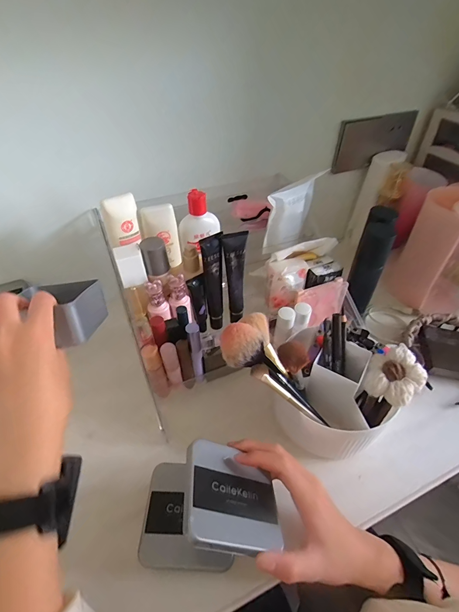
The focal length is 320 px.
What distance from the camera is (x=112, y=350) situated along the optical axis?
1.725 ft

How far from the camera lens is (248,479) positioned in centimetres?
29.5

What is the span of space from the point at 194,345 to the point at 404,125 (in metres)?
0.57

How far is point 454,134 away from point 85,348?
762 mm

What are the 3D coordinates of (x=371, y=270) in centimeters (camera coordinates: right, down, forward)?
(20.0, -5.0, 44.6)

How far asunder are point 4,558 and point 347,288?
17.78 inches

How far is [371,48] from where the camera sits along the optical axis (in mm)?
701

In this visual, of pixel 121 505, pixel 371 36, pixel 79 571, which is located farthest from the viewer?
pixel 371 36

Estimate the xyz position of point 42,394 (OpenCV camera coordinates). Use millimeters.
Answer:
(-149, 71, 253)

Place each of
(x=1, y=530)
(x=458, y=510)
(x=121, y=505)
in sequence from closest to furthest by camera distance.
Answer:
(x=1, y=530), (x=121, y=505), (x=458, y=510)

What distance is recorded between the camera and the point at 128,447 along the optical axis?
0.39 meters

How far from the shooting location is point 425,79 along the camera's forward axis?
668 mm

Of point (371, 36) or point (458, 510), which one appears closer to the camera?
point (371, 36)

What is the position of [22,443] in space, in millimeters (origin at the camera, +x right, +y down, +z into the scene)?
(-151, 101, 232)

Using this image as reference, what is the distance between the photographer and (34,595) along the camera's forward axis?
0.21 meters

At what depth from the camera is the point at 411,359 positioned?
347mm

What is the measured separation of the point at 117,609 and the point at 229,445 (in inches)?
6.71

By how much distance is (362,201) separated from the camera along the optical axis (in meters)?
0.65

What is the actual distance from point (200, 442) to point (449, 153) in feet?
2.24

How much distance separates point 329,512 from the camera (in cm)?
28.3

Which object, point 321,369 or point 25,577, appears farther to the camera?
point 321,369

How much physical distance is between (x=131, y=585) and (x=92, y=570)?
0.132ft

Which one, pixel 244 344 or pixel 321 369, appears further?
pixel 321 369
